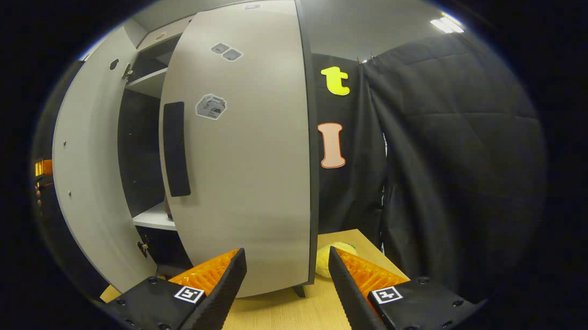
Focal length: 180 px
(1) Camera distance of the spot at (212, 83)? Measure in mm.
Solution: 198
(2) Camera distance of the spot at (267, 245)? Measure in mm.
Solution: 259
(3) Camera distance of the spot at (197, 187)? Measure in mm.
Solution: 213
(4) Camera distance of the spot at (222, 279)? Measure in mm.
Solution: 76
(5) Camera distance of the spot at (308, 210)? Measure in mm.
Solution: 280
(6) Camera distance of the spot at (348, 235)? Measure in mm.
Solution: 709
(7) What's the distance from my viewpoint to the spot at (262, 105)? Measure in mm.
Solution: 227
